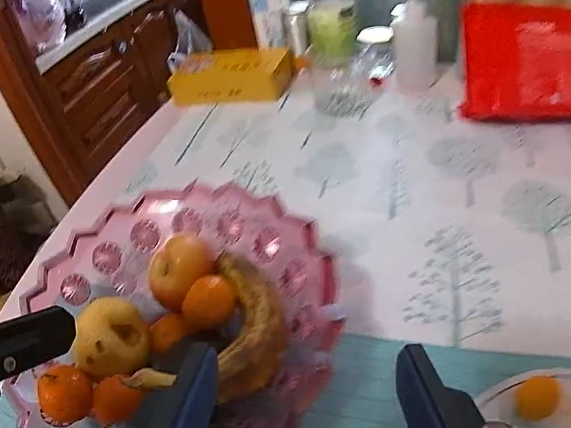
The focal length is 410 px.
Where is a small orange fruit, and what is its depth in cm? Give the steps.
Location: (209, 299)
Opposite edges: (184, 319), (232, 287)
Span in pixels = √((232 − 184)² + (319 − 287)²) = 58 px
Actual span ≈ 4.2 cm
Depth = focal length × actual span ÷ span in pixels = 410 × 4.2 ÷ 58 = 29.7 cm
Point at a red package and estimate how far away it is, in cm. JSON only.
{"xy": [534, 62], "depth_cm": 41.8}
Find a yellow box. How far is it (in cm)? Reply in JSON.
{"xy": [231, 75], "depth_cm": 56.6}
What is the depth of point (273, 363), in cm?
25.5
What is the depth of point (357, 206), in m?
0.415
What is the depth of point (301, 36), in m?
0.593
